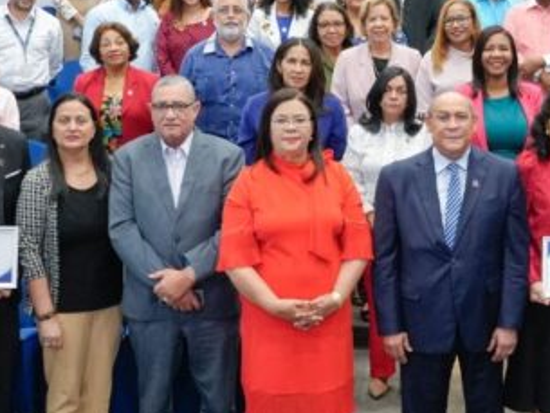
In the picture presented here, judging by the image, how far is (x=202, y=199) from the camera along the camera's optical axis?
15.7 feet

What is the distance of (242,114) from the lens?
616 centimetres

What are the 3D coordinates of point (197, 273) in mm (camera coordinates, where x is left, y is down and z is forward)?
(247, 217, 4722)

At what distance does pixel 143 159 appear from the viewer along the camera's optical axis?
15.7 feet

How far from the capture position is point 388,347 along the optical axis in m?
4.65

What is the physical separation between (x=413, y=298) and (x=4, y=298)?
4.38ft

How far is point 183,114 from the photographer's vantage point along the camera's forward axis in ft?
15.6

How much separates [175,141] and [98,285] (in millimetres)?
561

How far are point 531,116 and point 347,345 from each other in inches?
59.3

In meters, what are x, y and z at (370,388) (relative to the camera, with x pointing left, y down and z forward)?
(-0.39, 0.75, 5.89)

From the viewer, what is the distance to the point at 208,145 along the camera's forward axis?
15.8ft

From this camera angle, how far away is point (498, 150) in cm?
565

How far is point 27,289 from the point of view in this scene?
4.88m

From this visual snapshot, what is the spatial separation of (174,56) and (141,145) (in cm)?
266

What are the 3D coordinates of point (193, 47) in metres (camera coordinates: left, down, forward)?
(0.36, -0.72, 6.58)

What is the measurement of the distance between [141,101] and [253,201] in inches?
84.0

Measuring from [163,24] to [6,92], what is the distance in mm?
1054

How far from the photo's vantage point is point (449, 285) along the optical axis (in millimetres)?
4589
